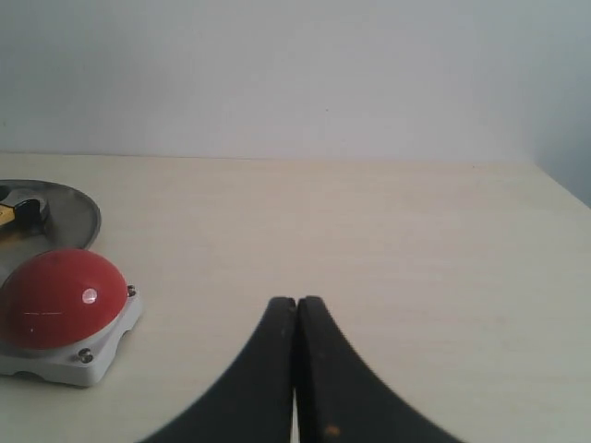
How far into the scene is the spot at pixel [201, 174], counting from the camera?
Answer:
The depth is 0.617 metres.
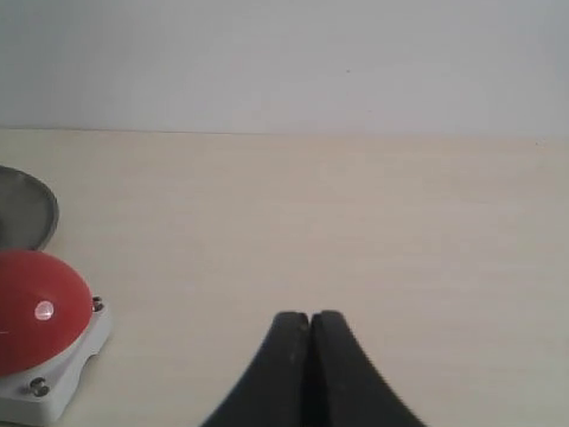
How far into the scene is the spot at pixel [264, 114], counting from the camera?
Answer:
The depth is 0.652 metres.
